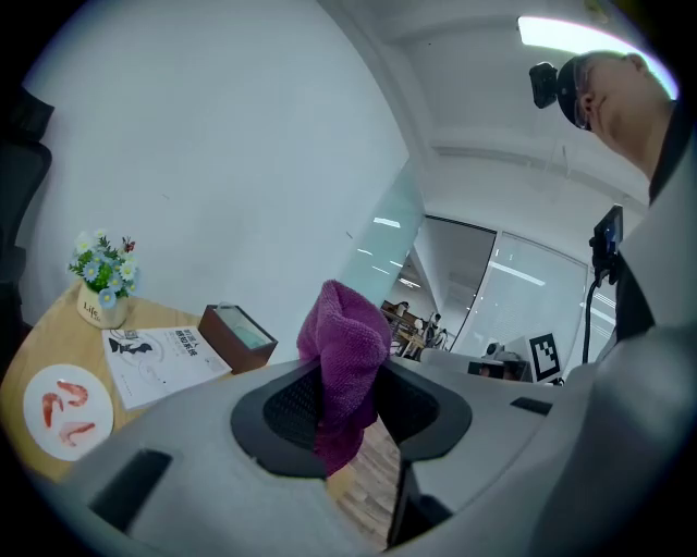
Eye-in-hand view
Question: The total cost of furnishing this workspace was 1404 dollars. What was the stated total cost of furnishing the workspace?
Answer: 1404 dollars

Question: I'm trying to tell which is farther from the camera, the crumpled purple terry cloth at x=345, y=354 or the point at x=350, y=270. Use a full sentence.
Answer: Of the crumpled purple terry cloth at x=345, y=354 and the point at x=350, y=270, the one with the larger depth is the point at x=350, y=270.

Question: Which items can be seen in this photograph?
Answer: The view includes a purple cloth held in a gripper, a pot of flowers, a plate with shrimp-like pieces, a printed paper, a brown box and a person.

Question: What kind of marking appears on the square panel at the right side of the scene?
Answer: A black-and-white block pattern

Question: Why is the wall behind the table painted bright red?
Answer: The wall is white, not red.

